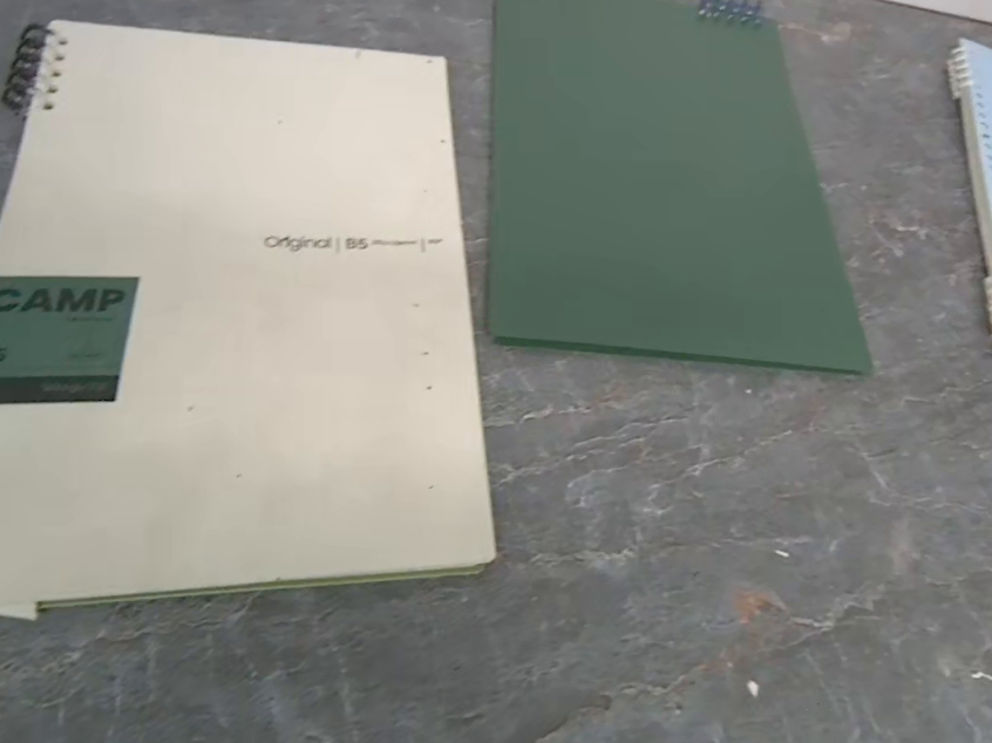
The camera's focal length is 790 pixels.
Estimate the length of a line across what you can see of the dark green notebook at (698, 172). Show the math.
Real span: about 18.5 cm
Opposite edges: (493, 156), (818, 182)
Span in pixels = sqrt((818 - 493)^2 + (182 - 156)^2) = 326 px
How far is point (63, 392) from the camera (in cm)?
28.0
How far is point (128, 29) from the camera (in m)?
0.38
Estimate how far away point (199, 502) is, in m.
0.27
